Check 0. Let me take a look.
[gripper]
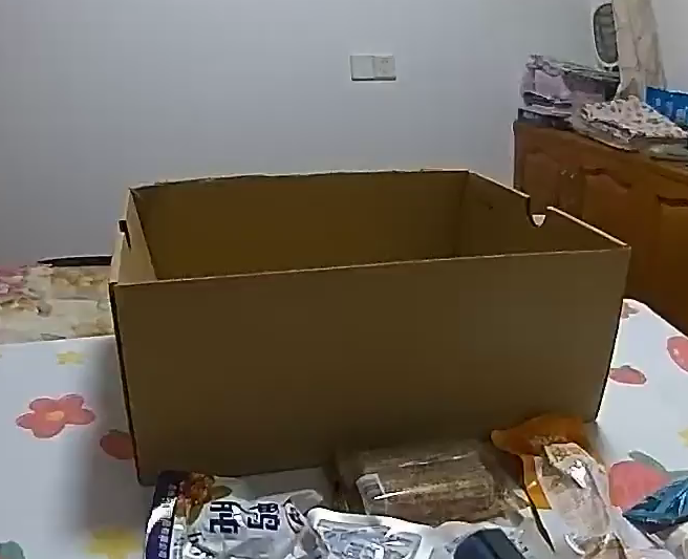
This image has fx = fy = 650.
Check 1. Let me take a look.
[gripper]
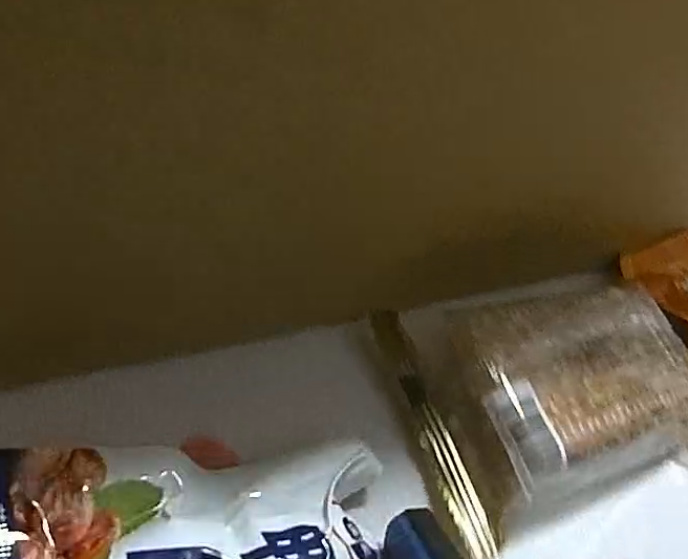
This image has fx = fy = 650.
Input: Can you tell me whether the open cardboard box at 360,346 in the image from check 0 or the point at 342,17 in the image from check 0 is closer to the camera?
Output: The open cardboard box at 360,346 in the image from check 0 is closer.
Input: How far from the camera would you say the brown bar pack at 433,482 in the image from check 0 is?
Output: The camera is 0.32 meters from the brown bar pack at 433,482 in the image from check 0.
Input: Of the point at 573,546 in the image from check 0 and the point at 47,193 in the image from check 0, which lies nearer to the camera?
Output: The point at 573,546 in the image from check 0, by the look of it.
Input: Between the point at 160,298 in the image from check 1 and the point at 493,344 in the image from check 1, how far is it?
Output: Close to 0.07 meters.
